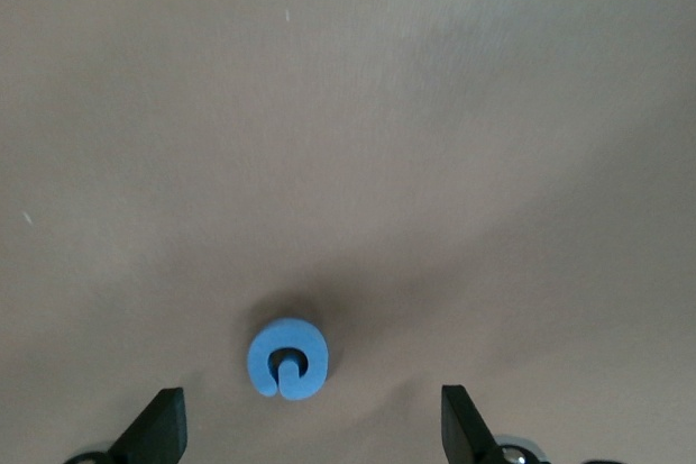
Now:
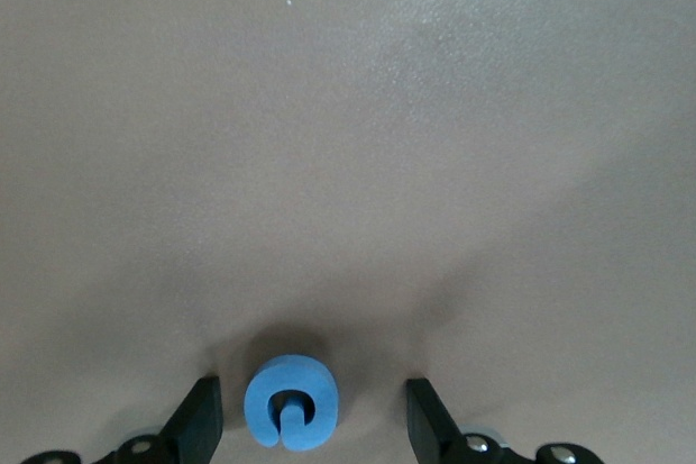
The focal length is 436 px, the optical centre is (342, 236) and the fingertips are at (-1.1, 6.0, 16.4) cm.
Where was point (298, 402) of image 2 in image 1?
[293, 358]
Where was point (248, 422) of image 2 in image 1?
[251, 376]
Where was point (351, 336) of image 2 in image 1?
[343, 302]
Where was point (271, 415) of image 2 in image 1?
[270, 369]
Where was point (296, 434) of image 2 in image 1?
[292, 385]
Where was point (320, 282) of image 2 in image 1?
[315, 256]
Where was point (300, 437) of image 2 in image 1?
[295, 388]
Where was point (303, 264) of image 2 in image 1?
[299, 240]
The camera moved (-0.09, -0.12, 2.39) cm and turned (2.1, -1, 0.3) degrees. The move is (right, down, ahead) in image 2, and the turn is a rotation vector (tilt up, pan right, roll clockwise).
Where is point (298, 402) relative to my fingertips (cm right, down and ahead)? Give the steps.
Match in image 1: (293, 358)
Lens distortion: small
Corrected for the turn = (293, 358) rotated by (-2.1, 1, -0.3) degrees = (301, 375)
Shift in y = 375 - 402 = -27 px
Pixels from centre = 375 - 236 = 139 px
Depth = (focal length · move down - pixels from centre · move ahead) / shift = (436 · (-0.12) - 139 · 2.39) / (-27) = (-52.32 - 332.21) / (-27) = -384.53 / (-27) = 14.2 cm
Right of the camera = (x - centre x) · depth / focal length = (298 - 342) · 14.2 / 436 = -1.4 cm
Down from the camera = (y - centre y) · depth / focal length = (402 - 236) · 14.2 / 436 = 5.4 cm
Offset = (right, down, depth) - fingertips = (-1.4, 5.4, 14.2) - (-1.1, 6.0, 16.4) = (-0.3, -0.6, -2.2) cm
If I closed now, would that point be between the fingertips? yes
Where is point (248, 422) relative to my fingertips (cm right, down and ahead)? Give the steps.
Match in image 1: (251, 376)
Lens distortion: small
Corrected for the turn = (251, 376) rotated by (-2.1, 1, -0.3) degrees = (259, 394)
Shift in y = 394 - 422 = -28 px
Pixels from centre = 394 - 236 = 158 px
Depth = (focal length · move down - pixels from centre · move ahead) / shift = (436 · (-0.12) - 158 · 2.39) / (-28) = (-52.32 - 377.62) / (-28) = -429.94 / (-28) = 15.4 cm
Right of the camera = (x - centre x) · depth / focal length = (248 - 342) · 15.4 / 436 = -3.3 cm
Down from the camera = (y - centre y) · depth / focal length = (422 - 236) · 15.4 / 436 = 6.6 cm
Offset = (right, down, depth) - fingertips = (-3.3, 6.6, 15.4) - (-1.1, 6.0, 16.4) = (-2.2, 0.6, -1.0) cm
If I closed now, would that point be between the fingertips? maybe
